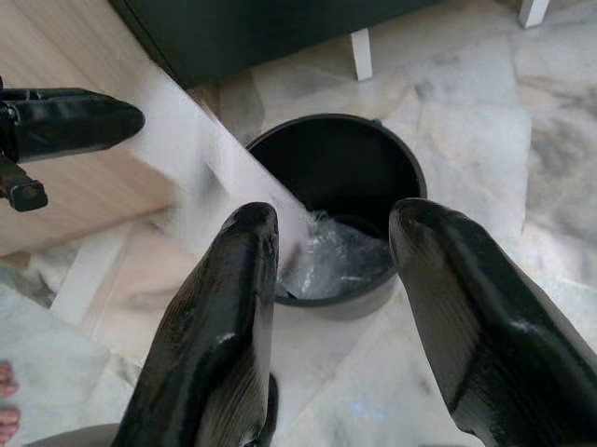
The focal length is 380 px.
Of point column 470, row 223 and point column 579, row 61, the one in front from the camera's view is point column 470, row 223.
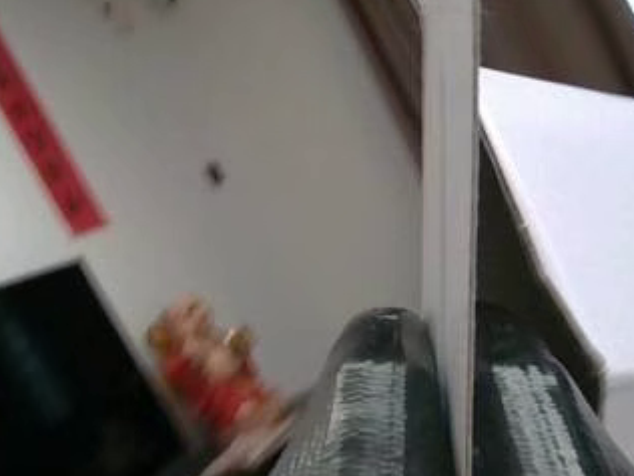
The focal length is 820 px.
Of point column 526, row 221 and point column 414, row 452, the one in front from the camera's view is point column 414, row 452.
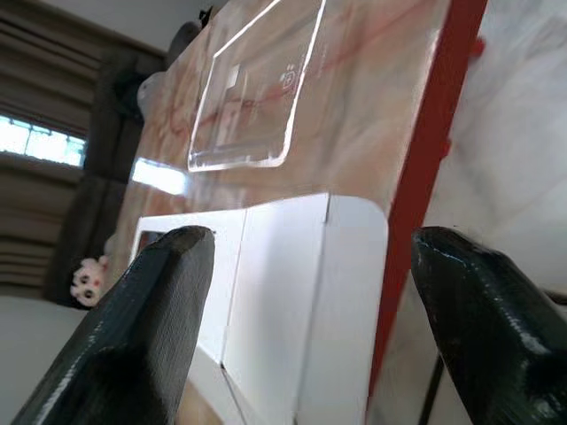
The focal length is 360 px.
Of point column 311, row 76 and point column 196, row 336, the one in front from the camera's view is point column 196, row 336.
